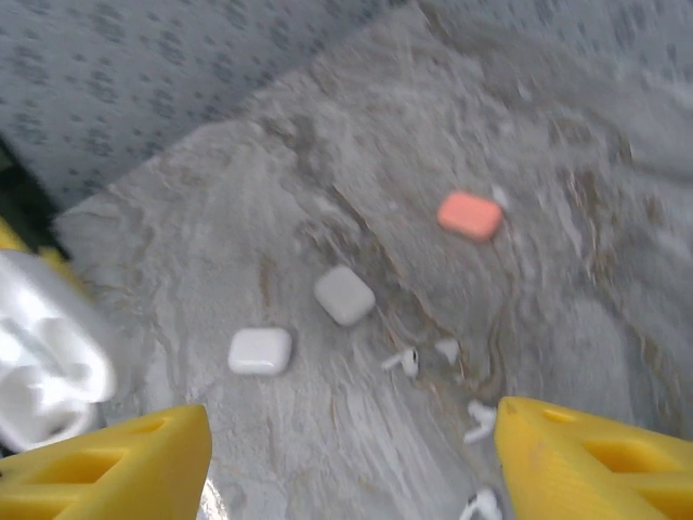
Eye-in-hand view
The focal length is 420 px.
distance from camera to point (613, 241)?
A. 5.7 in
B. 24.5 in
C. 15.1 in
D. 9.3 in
C. 15.1 in
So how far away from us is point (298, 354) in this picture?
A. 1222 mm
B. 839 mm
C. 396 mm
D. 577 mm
C. 396 mm
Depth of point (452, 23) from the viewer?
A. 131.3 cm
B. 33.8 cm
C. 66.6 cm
C. 66.6 cm
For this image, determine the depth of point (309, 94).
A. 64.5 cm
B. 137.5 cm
A. 64.5 cm
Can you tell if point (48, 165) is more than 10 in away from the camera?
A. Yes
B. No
A. Yes
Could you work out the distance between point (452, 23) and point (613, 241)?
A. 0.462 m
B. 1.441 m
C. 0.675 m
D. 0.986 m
A. 0.462 m
